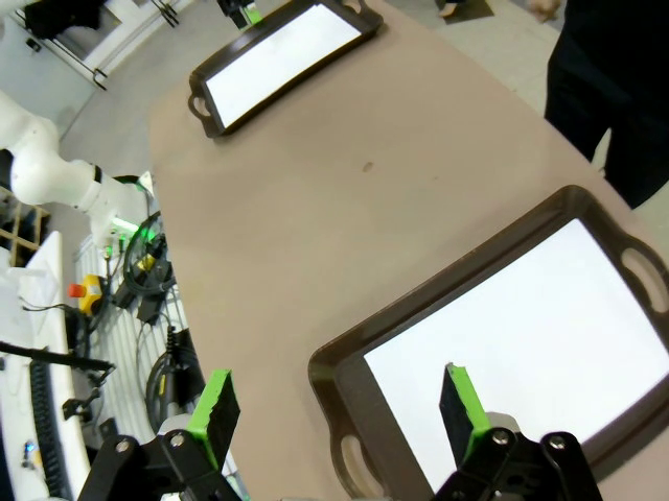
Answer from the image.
> For the spot at (73, 112) and the spot at (347, 200), whose distance to the camera is larger?
The spot at (73, 112)
> Which is the more faraway one, the spot at (17, 216) or the spot at (206, 371)?
The spot at (17, 216)
> Farther one, the spot at (181, 94) or the spot at (194, 450)?
The spot at (181, 94)
